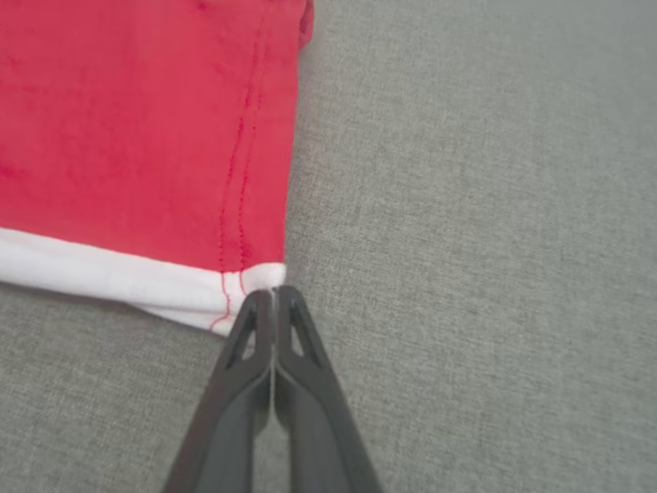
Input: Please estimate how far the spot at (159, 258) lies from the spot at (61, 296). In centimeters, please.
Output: 3.1 cm
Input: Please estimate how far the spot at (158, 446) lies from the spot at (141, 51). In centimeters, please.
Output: 13.4 cm
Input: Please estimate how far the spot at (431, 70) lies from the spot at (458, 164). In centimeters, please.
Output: 5.2 cm
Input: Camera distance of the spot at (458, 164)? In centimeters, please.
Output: 17.3 cm
